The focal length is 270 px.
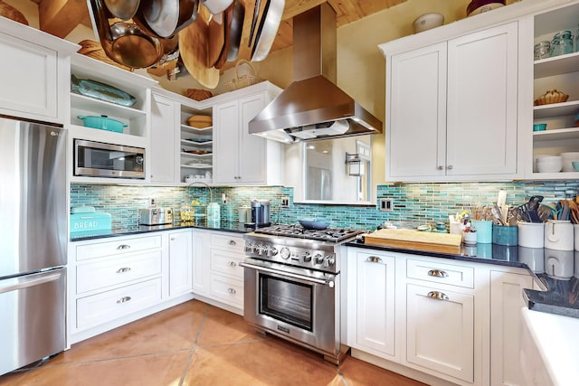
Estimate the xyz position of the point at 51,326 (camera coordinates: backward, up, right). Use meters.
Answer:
(-2.05, -1.00, -1.79)

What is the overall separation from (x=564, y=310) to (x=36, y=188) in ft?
9.77

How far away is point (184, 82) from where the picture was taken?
12.5ft

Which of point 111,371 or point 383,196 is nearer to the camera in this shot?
point 111,371

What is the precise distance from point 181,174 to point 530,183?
3.48 metres

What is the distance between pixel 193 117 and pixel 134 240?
1.68 m

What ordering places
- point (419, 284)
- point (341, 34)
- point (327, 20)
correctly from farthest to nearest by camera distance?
point (341, 34), point (327, 20), point (419, 284)

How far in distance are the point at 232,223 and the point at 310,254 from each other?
150cm

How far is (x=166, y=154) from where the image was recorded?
3.17m

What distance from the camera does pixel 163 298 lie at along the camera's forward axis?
2838mm

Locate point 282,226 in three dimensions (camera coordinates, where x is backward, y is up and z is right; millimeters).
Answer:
(-2732, -334, -68)

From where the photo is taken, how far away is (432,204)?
90.4 inches

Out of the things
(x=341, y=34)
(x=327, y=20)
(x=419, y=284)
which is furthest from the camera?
(x=341, y=34)

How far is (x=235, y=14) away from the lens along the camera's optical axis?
1049 mm

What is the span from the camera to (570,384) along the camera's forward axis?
0.59 meters

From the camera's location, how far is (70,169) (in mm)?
2256

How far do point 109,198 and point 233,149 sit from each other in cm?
142

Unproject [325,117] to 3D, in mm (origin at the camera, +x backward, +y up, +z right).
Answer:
(-2006, 549, 261)

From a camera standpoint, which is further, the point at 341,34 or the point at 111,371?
the point at 341,34

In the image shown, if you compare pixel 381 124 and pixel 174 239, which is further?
pixel 174 239

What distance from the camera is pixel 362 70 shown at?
2.66 meters

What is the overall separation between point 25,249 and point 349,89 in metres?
2.94

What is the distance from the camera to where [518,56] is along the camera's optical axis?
1.76 m
